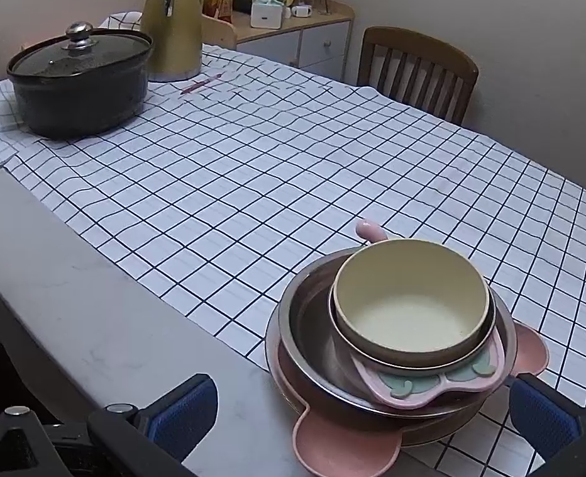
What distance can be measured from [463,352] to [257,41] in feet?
3.630

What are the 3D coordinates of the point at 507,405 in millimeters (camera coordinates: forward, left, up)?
(376, -191, -152)

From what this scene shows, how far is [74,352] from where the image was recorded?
39.5 centimetres

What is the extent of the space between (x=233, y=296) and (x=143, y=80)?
0.470 metres

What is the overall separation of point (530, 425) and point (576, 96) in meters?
1.412

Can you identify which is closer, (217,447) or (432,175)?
(217,447)

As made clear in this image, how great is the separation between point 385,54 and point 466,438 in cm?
140.8

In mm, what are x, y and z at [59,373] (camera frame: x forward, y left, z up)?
(388, 222, -120)

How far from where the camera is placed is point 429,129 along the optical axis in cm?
84.3

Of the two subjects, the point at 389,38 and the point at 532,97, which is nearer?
the point at 532,97

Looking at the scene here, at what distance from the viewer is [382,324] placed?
1.036 feet

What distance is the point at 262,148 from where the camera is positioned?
2.367 feet

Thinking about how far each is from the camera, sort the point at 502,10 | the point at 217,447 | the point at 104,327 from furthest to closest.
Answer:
1. the point at 502,10
2. the point at 104,327
3. the point at 217,447

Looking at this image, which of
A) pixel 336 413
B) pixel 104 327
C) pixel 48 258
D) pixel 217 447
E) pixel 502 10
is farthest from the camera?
pixel 502 10

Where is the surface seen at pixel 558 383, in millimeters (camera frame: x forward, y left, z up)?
(397, -260, -144)

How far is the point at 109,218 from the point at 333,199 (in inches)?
11.50

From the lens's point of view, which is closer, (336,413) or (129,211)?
(336,413)

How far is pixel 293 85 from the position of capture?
95.2 cm

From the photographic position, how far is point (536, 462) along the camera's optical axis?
32.7 centimetres

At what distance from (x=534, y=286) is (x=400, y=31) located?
115.5 cm

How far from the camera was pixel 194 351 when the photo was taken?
411 mm

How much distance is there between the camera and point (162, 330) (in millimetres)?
426

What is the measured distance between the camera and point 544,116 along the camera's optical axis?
1280mm
